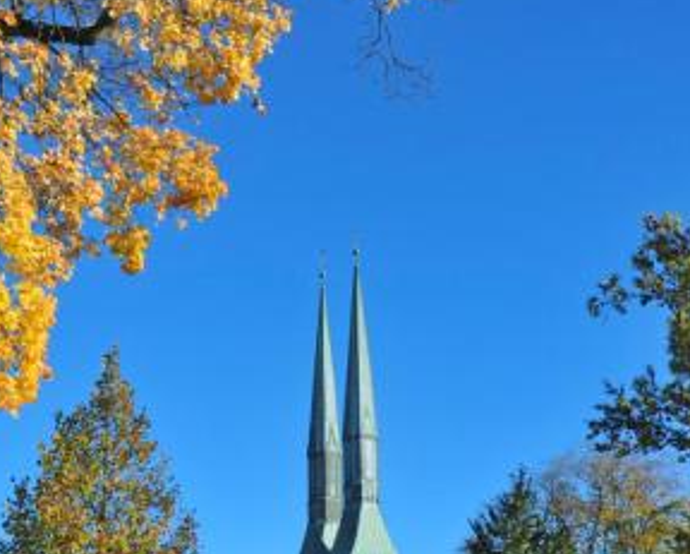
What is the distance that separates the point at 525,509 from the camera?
3397 cm

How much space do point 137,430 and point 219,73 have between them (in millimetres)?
24017

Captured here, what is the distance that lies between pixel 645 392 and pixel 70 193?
72.1 ft

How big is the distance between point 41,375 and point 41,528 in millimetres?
22827

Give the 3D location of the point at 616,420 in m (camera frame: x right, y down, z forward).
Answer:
(5.91, 3.15, 28.01)

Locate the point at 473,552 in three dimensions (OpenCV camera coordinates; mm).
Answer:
(3407, 7343, 33738)

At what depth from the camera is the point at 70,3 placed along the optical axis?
7.78 metres

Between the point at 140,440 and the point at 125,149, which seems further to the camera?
the point at 140,440

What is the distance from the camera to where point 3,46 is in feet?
24.3

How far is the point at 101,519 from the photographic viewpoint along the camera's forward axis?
2977cm

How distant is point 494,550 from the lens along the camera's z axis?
33.5 m

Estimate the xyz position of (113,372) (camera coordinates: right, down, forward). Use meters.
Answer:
(-5.90, 2.44, 32.06)

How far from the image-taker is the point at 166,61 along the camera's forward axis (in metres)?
7.80

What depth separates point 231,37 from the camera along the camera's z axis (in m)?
7.95

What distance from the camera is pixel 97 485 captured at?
98.4 feet

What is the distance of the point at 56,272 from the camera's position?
760 centimetres

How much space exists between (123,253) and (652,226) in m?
22.8

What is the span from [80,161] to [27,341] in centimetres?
127

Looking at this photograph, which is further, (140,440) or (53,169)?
(140,440)

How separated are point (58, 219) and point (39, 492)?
913 inches
